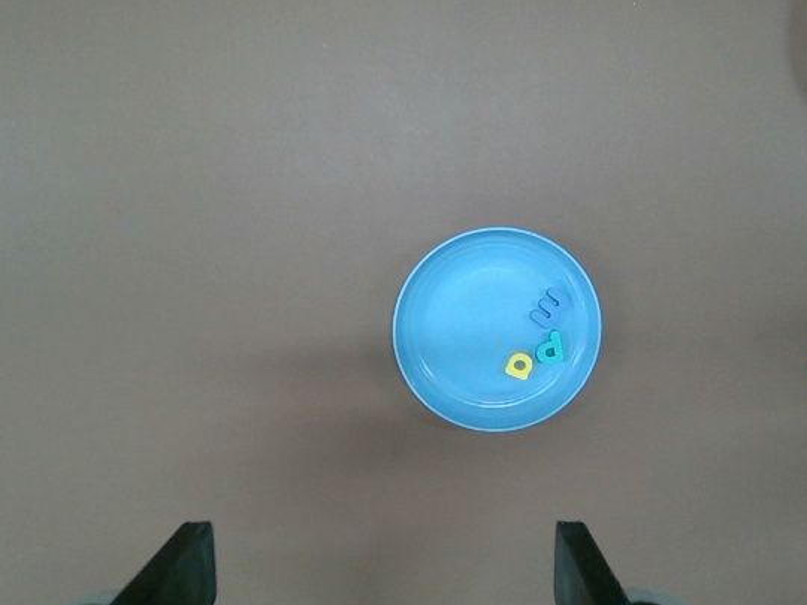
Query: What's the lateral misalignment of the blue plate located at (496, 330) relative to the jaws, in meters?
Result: 0.081 meters to the right
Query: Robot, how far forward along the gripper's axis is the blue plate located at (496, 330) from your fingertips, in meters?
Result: 0.404 meters
